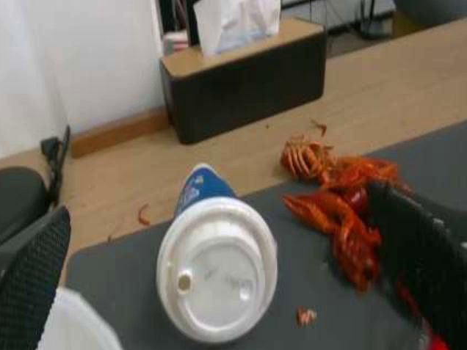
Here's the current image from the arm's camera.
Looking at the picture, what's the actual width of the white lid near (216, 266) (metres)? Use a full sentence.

To fit around the white lid near (216, 266), the fingers should spread 0.090 metres.

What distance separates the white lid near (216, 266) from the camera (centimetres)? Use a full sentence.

From the lens, the white lid near (216, 266) is about 26.3 centimetres away.

